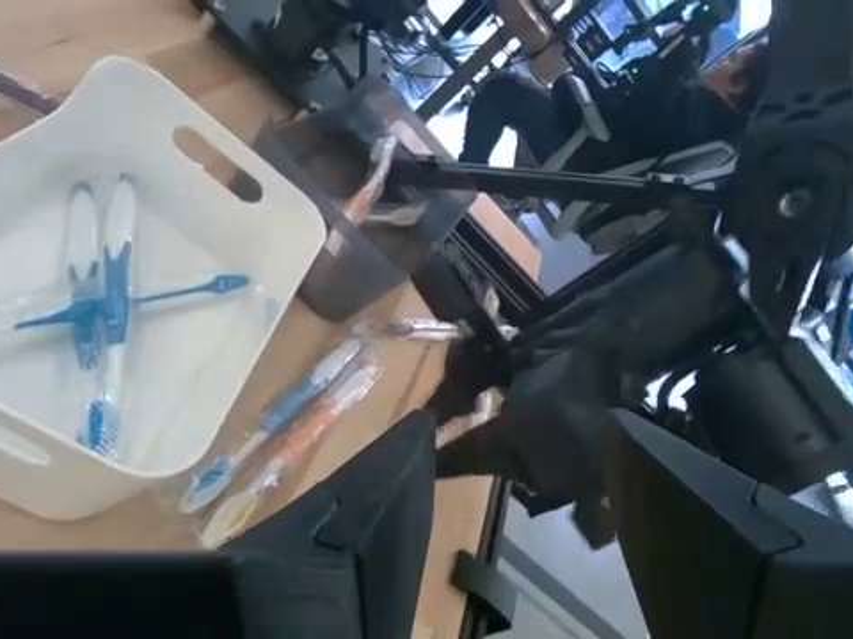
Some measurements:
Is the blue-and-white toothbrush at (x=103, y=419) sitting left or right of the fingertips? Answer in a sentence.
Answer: With respect to the fingers, the blue-and-white toothbrush at (x=103, y=419) is located on the left.
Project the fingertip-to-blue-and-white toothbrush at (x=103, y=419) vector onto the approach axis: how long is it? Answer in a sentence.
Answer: Looking down the gripper's axis, the fingertips are behind the blue-and-white toothbrush at (x=103, y=419) by 5.2 inches.
